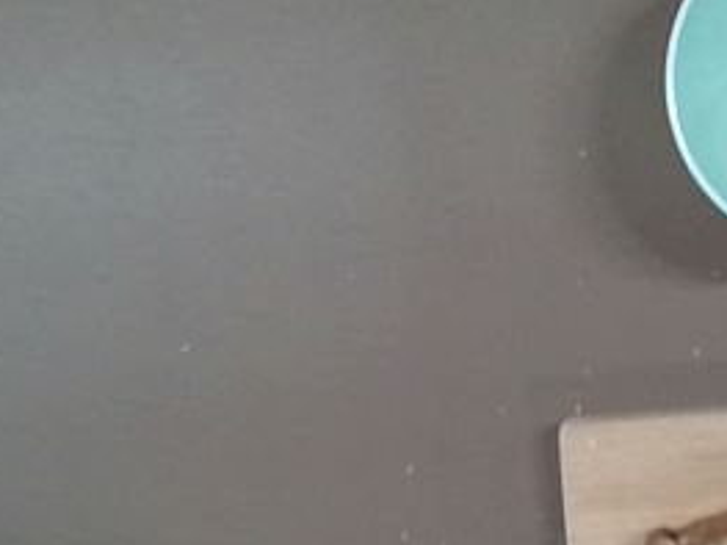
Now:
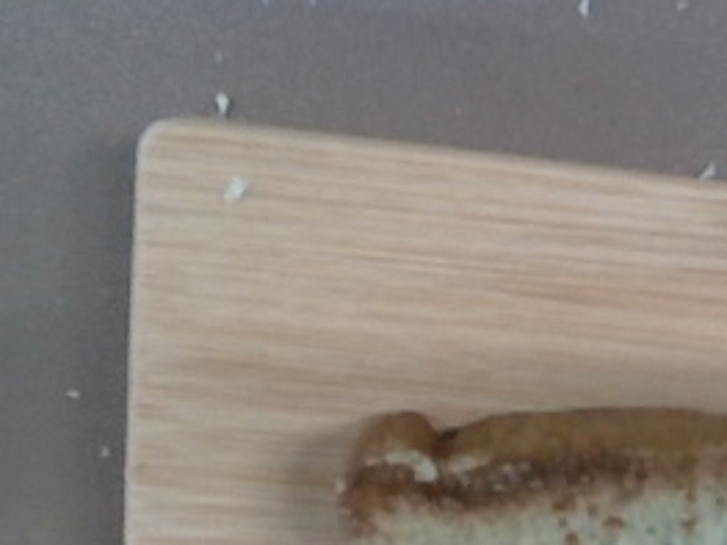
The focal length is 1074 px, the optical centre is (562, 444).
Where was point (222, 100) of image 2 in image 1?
[578, 408]
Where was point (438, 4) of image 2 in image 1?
[646, 362]
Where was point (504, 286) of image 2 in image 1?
[684, 458]
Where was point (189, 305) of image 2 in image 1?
[581, 482]
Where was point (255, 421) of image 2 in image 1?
[607, 517]
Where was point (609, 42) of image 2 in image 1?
[708, 362]
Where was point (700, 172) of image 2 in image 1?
out of view
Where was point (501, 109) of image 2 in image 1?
[674, 392]
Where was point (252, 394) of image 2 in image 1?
[605, 507]
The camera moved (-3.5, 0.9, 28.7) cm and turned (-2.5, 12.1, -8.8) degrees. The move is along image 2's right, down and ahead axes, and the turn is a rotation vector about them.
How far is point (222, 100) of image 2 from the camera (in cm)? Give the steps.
Match in image 1: (578, 408)
Lens distortion: small
Without the rotation = (578, 408) rotated by (2.5, -12.1, 8.8) degrees = (358, 345)
Shift in y = 345 - 100 = 245 px
Pixels from centre = 345 - 444 = -99 px
Depth = (focal length * move down - pixels from centre * move ahead) / shift = (1074 * 0.9 - (-99) * 28.7) / 245 = (966.6 - (-2841.3)) / 245 = 3807.9 / 245 = 15.5 cm
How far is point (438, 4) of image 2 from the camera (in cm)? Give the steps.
Match in image 1: (646, 362)
Lens distortion: small
Without the rotation = (646, 362) rotated by (2.5, -12.1, 8.8) degrees = (434, 311)
Shift in y = 311 - 4 = 307 px
Pixels from centre = 311 - 444 = -133 px
Depth = (focal length * move down - pixels from centre * move ahead) / shift = (1074 * 0.9 - (-133) * 28.7) / 307 = (966.6 - (-3817.1)) / 307 = 4783.7 / 307 = 15.6 cm
